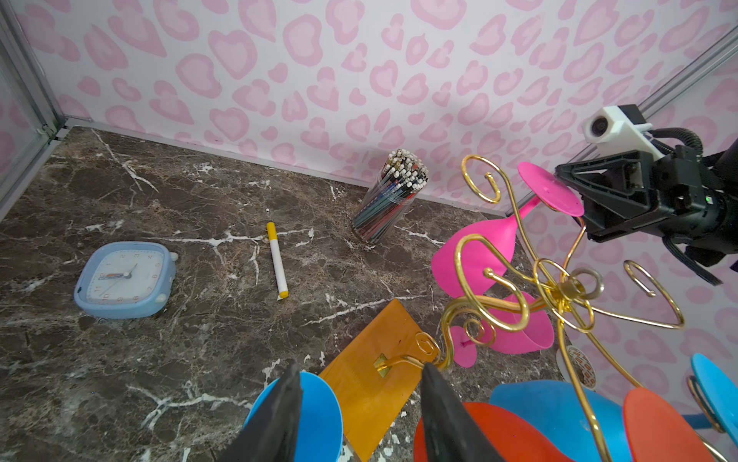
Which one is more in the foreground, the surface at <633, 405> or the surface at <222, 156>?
surface at <633, 405>
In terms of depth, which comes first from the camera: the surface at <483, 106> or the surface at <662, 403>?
surface at <662, 403>
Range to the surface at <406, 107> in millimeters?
560
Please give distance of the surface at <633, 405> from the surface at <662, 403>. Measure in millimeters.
29
